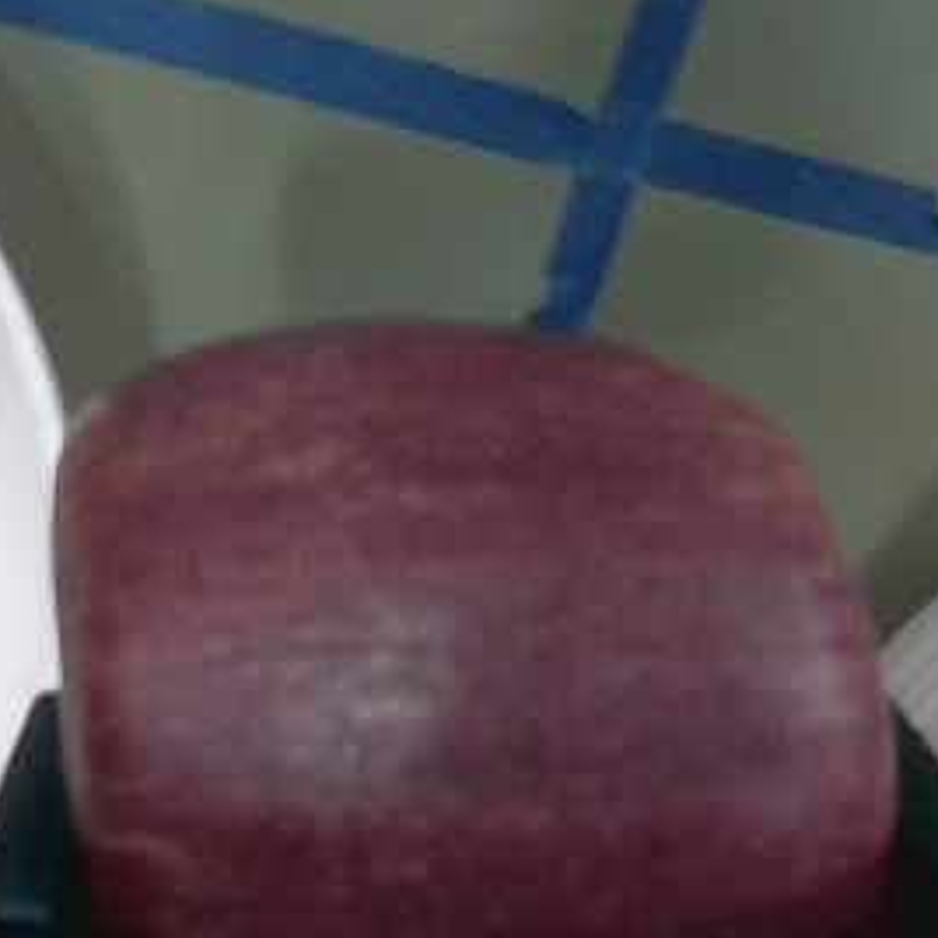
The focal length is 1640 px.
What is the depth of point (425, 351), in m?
0.136
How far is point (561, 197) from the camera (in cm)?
23.5
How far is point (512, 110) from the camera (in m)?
0.230
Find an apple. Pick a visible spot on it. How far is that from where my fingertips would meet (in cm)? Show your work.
Where the fingertips would meet: at (461, 773), depth: about 15.9 cm
Apple: at (481, 715), depth: about 11.7 cm
Ahead = object depth - fingertip depth = 11.7 - 15.9 = -4.2 cm
Right of the fingertips: about -0.2 cm
Down from the fingertips: about -1.4 cm
Straight-line distance = sqrt(ahead^2 + right^2 + down^2) = sqrt((-4.2)^2 + (-0.2)^2 + (-1.4)^2) = 4.4 cm
